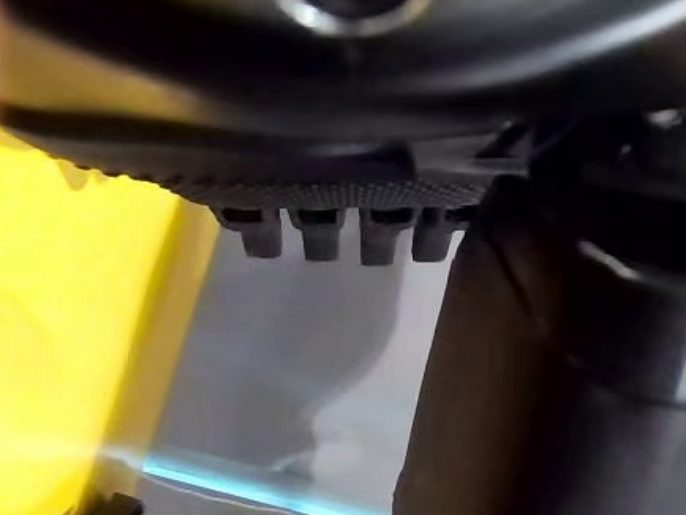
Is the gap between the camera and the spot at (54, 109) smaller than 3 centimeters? No
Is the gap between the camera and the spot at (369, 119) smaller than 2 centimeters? No
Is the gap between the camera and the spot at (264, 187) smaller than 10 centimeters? Yes
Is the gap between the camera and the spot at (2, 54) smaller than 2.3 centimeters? No
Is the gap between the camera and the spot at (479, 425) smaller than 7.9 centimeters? Yes
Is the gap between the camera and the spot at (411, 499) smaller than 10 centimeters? Yes
